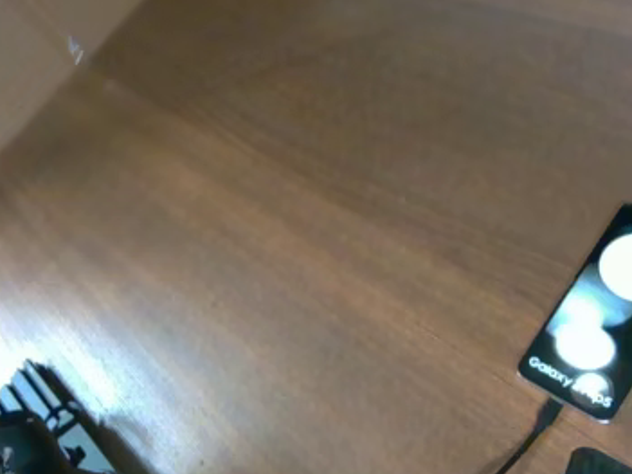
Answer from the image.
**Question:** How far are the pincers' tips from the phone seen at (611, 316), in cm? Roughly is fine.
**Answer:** 41 centimetres

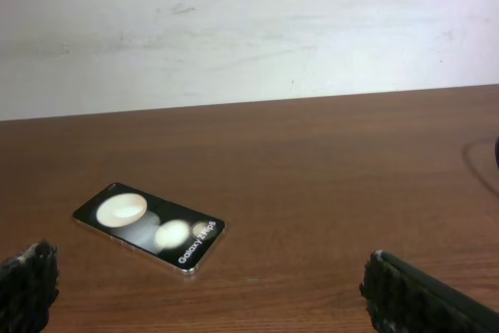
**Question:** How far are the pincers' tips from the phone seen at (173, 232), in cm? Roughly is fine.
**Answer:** 25 centimetres

